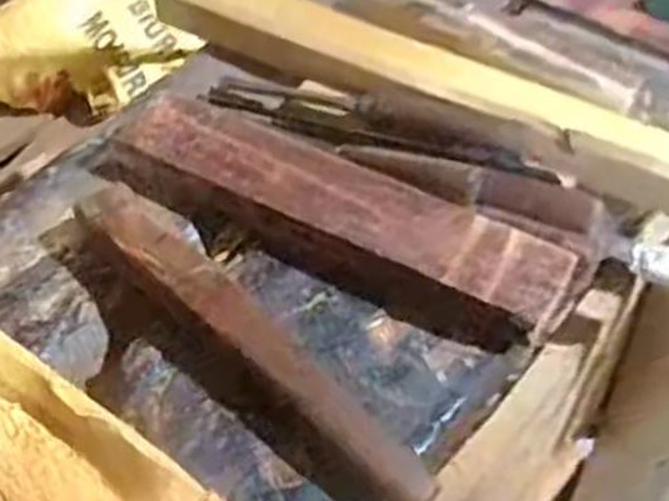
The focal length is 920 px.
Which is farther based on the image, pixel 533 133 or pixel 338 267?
pixel 533 133

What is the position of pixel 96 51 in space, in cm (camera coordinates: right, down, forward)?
(-34.6, -28.8, 134.8)

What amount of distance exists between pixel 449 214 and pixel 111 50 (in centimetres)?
82.2

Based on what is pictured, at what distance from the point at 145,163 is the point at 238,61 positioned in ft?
0.546

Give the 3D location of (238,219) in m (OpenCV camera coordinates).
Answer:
(-0.074, -0.024, 0.708)

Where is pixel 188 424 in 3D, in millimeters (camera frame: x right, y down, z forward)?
(-97, 116, 604)

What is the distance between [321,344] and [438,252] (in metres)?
0.103

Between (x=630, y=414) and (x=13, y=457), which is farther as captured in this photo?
(x=630, y=414)

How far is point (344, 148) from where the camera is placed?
2.405 ft

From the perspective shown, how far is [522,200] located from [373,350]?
16.0cm

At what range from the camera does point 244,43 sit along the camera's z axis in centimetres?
84.5

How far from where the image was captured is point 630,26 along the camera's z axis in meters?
0.910

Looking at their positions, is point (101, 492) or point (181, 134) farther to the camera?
point (181, 134)

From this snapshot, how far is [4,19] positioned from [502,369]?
104.2 centimetres

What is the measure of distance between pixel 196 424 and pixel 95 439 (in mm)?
72

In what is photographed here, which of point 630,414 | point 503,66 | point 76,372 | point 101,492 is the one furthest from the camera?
point 630,414

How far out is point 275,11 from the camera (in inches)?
33.01

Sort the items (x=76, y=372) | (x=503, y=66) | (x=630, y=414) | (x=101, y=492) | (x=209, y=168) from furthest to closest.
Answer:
(x=630, y=414), (x=503, y=66), (x=209, y=168), (x=76, y=372), (x=101, y=492)

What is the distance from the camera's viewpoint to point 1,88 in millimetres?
1453

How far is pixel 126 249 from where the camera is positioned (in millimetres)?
641

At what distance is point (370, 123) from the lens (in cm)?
76.9

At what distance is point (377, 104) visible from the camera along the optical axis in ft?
2.527

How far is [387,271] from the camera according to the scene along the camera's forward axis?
662mm
